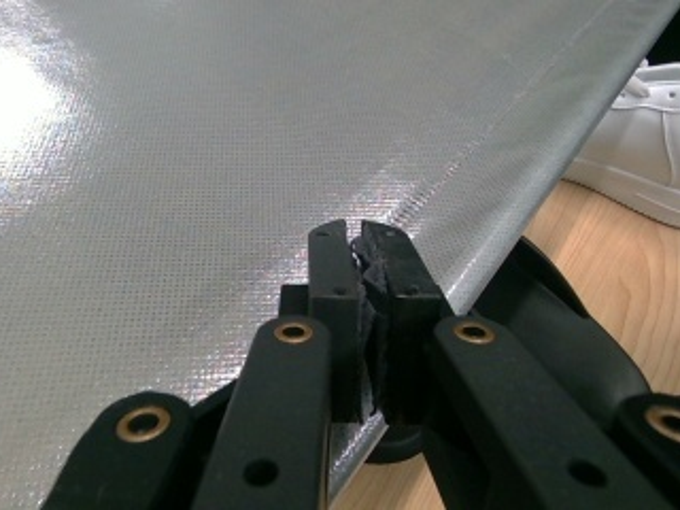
**Question:** For the log: distance between the white sneaker at <676, 149> and point <623, 139> in metres? Roughly is fine. Leave out the unit.
**Answer:** 0.04

**Question:** From this vantage point, how far off is the white sneaker at <676, 149> in metres? Roughly is fine. Leave out the unit.
**Answer:** 0.39

**Question:** Depth to point <623, 139>, please. Report lengths in metres. Roughly is fine. Leave out the unit.
**Answer:** 0.40

**Question:** In three-dimensional space, how far apart are point <281, 394> and point <542, 166> in metres? Roughly is fine. Leave out the unit.
**Answer:** 0.12

**Question:** How far into the scene is point <536, 122>, counting from the camera in metres? Roughly is fine. Leave out the unit.
**Answer:** 0.17

**Question:** closer one? point <598, 270> / point <519, 120>
**Answer:** point <519, 120>

**Question:** Of point <542, 166> and point <281, 394>, is the latter farther from the camera?
**Answer:** no

**Question:** Estimate the true distance between point <598, 270> and point <392, 366>. Report lengths in metres. Roughly is fine. Leave out the unit.
**Answer:** 0.38

